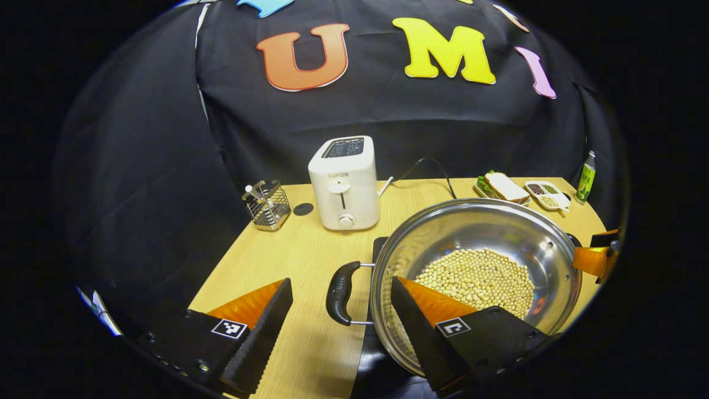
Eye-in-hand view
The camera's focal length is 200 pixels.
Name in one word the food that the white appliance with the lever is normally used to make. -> Toast
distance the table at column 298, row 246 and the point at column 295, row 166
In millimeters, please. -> About 376 mm
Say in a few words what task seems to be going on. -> Handling a pan of beans
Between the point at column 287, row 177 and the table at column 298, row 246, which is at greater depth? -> The point at column 287, row 177
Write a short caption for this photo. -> Robot gripper over a kitchen-style tabletop
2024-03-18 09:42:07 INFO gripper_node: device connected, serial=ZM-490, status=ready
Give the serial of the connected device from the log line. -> The connected device's serial is ZM-490.
